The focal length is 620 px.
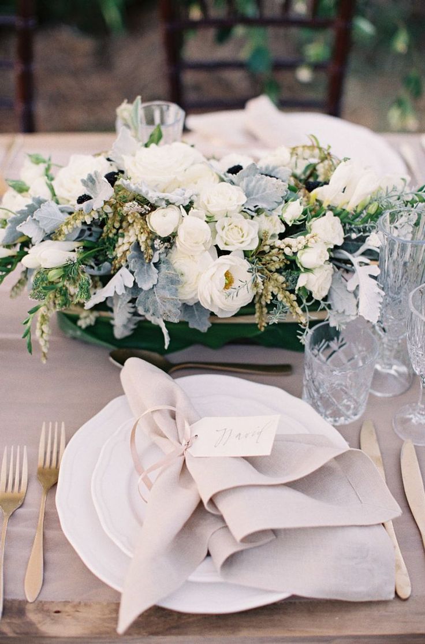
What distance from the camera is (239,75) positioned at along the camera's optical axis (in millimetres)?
3695

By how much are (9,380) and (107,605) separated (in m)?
0.43

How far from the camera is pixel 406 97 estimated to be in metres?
3.45

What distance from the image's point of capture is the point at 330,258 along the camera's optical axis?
95cm

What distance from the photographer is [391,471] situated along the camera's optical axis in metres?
0.84

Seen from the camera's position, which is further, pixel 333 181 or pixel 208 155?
pixel 208 155

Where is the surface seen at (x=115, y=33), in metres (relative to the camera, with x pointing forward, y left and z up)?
(3.69, 0.58, 1.70)

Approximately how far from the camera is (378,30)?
11.5ft

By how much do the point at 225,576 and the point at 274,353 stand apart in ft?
1.51

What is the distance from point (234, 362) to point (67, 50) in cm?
335

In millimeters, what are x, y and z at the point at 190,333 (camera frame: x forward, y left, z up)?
(1022, 36, -19)

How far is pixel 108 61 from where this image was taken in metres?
3.78

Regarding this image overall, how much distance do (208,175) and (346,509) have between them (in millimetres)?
516

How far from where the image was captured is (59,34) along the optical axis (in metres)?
3.76

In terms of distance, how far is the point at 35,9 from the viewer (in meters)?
3.60

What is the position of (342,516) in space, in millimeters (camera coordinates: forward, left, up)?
(691, -144, -216)

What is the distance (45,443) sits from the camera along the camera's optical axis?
87cm

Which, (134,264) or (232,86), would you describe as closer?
(134,264)

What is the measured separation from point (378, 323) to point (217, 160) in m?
0.45

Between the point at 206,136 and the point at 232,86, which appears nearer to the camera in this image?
the point at 206,136

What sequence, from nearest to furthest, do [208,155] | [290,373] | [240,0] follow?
[290,373] < [208,155] < [240,0]

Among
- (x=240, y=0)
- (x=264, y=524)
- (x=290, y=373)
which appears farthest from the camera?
(x=240, y=0)

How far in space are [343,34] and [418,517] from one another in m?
1.52
